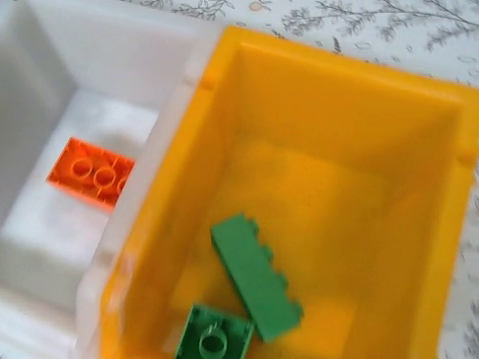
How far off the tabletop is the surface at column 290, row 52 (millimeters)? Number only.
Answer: 77
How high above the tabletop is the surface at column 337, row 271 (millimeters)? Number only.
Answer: 0
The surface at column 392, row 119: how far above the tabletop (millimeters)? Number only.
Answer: 59
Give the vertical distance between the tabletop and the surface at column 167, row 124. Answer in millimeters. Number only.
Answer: 78
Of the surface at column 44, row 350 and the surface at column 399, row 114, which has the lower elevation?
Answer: surface at column 44, row 350
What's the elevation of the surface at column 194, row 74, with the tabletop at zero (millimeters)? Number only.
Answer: 77
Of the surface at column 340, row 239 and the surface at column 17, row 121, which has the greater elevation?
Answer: surface at column 17, row 121
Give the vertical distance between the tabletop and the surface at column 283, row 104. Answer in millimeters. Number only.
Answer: 46
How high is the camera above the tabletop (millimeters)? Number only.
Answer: 224
